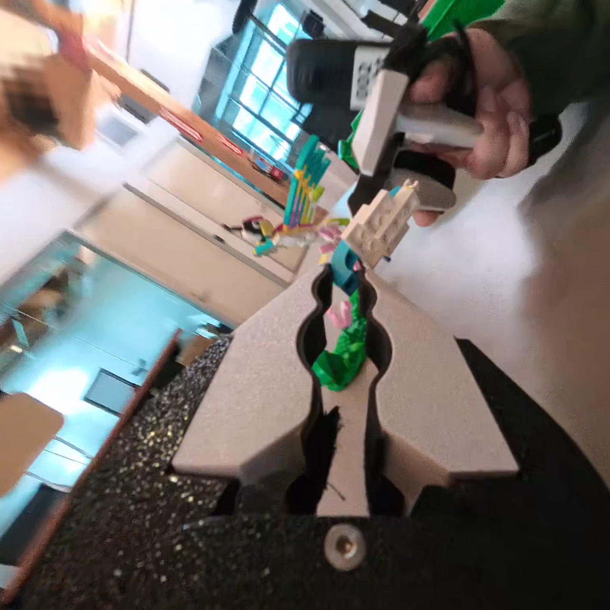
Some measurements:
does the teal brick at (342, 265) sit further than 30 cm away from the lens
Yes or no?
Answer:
no
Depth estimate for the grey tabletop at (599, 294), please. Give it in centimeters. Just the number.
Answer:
14.7
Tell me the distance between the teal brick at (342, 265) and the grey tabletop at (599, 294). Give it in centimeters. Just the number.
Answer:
12.2
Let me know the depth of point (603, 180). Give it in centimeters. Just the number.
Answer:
17.9
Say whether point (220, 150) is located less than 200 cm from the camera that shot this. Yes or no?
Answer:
no
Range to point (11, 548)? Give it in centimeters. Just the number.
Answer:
196.5
